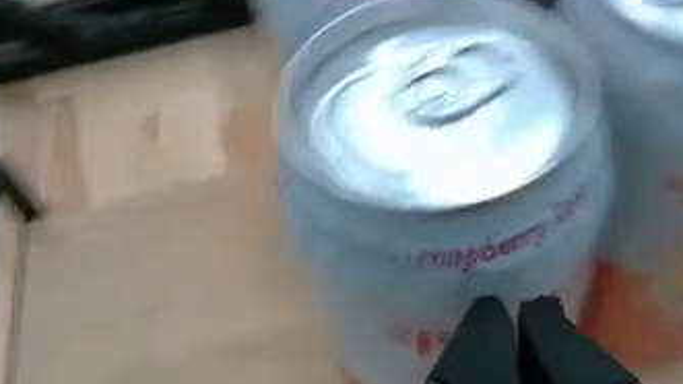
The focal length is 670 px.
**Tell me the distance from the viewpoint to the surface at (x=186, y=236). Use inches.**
10.3 inches

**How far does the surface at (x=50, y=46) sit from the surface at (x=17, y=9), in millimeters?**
35 millimeters

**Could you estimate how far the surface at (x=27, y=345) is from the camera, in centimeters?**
24.3 centimeters

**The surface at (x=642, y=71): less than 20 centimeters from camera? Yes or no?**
yes

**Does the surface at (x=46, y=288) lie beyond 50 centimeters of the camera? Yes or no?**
no

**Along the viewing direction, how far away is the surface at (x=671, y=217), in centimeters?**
13.7 centimeters

